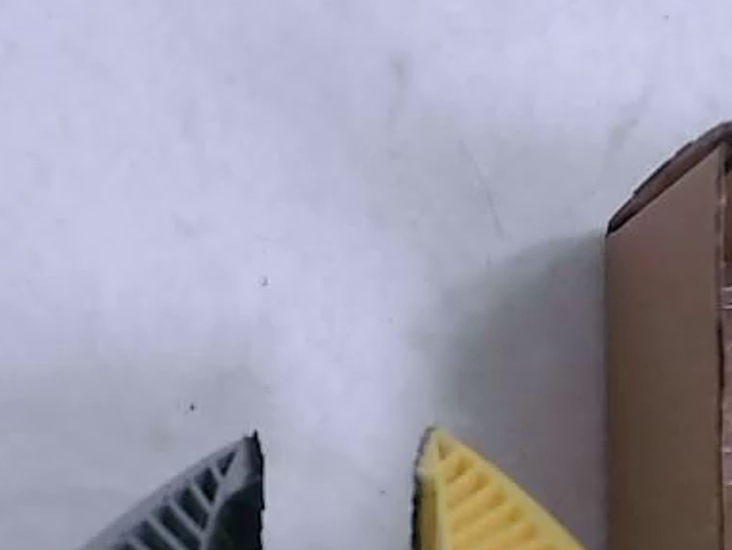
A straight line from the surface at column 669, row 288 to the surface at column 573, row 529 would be 2.0 in long.
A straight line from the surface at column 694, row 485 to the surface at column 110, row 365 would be 3.7 in long.
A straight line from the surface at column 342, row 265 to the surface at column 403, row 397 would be 1.0 in long.
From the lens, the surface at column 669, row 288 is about 5.2 in away.
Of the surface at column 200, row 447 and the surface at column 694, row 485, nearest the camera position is the surface at column 694, row 485.
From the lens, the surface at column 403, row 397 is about 6.1 in away.
